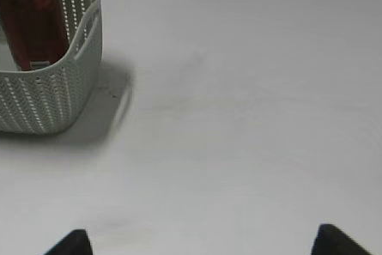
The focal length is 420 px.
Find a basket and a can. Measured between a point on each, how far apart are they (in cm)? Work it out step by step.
Basket: pixel (28, 95), depth ≈ 34.7 cm
Can: pixel (33, 23), depth ≈ 35.7 cm
Difference across the image ≈ 6.2 cm
Depth difference = 35.7 − 34.7 = 1.0 cm
Distance = √(difference across the image² + depth difference²) = √(6.2² + 1.0²) = 6.3 cm
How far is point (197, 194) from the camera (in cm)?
37.8
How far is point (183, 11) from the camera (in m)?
0.539
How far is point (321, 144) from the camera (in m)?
0.417
